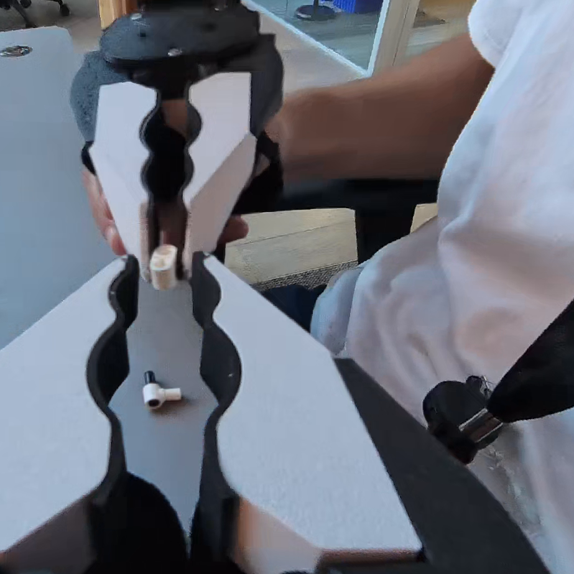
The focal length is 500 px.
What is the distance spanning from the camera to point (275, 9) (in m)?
3.448

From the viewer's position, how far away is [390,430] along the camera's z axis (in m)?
0.086

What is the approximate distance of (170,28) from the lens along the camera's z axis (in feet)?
0.753

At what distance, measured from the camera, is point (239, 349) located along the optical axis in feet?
0.324

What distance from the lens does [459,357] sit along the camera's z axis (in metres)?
0.292

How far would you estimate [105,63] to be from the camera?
0.720 ft

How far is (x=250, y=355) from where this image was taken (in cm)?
9.8

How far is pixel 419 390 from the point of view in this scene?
0.293 meters

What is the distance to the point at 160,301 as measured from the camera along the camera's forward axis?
0.250 meters
